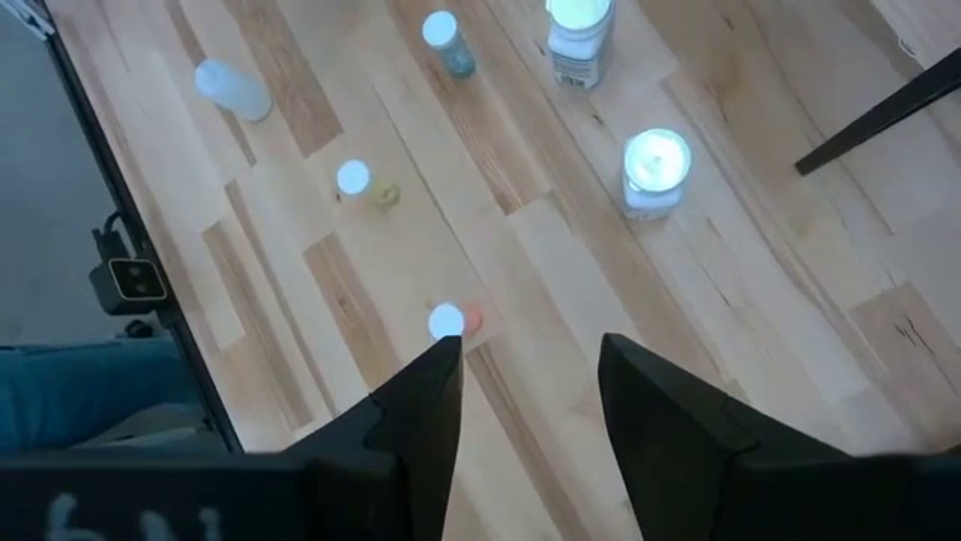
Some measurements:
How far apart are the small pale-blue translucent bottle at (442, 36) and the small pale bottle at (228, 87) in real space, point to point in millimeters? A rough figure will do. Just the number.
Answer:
196
